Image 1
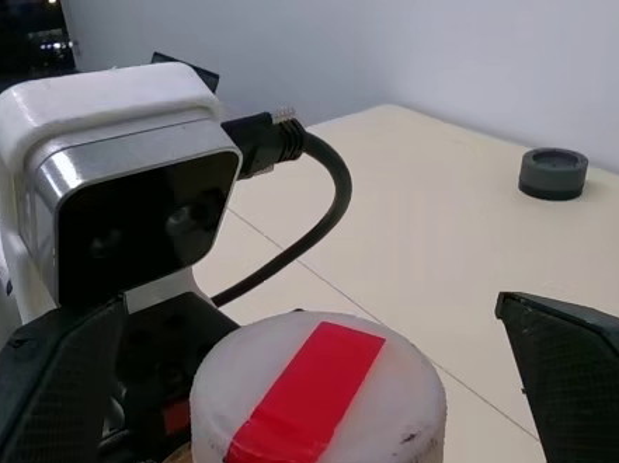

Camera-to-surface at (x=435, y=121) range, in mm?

About 828 millimetres.

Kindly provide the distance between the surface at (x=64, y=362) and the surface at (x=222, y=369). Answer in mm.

That's roughly 29 millimetres.

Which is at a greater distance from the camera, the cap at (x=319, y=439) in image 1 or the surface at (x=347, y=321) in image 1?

The more distant is the surface at (x=347, y=321) in image 1.

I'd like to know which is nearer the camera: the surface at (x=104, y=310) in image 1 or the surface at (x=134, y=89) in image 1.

Should be the surface at (x=104, y=310) in image 1.

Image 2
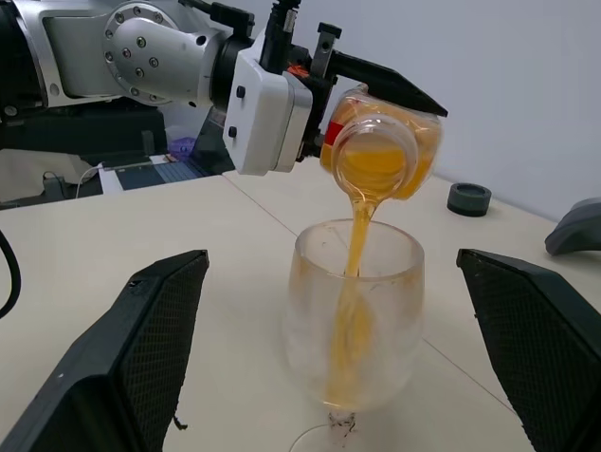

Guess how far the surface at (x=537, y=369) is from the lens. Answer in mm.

Roughly 70 millimetres.

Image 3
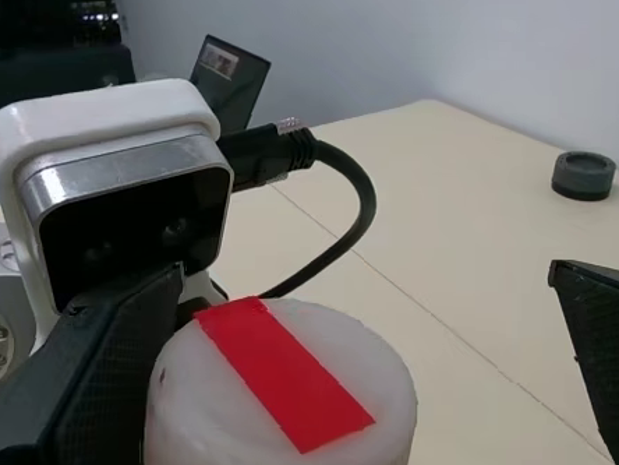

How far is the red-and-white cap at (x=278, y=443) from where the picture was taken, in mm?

The camera is 73 millimetres from the red-and-white cap at (x=278, y=443).

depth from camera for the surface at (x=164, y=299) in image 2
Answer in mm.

Its depth is about 72 millimetres.

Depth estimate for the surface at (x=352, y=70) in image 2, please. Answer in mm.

202 millimetres from the camera.

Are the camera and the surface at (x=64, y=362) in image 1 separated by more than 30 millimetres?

yes

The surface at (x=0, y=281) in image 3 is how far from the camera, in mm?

Somewhere near 184 millimetres.

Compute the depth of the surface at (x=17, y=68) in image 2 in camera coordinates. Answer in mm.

About 202 millimetres.

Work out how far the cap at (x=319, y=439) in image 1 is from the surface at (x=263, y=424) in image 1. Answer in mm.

Looks like 8 millimetres.

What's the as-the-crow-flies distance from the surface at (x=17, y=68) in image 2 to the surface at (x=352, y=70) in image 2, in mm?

Looks like 184 millimetres.

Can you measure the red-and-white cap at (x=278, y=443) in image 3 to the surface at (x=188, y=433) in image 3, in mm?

It comes to 12 millimetres.

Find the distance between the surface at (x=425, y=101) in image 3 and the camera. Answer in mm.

873 millimetres from the camera.

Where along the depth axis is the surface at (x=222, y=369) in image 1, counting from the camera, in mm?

Around 92 millimetres.

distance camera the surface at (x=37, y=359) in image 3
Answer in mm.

Depth: 67 millimetres.

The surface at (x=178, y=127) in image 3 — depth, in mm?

It's roughly 118 millimetres from the lens.

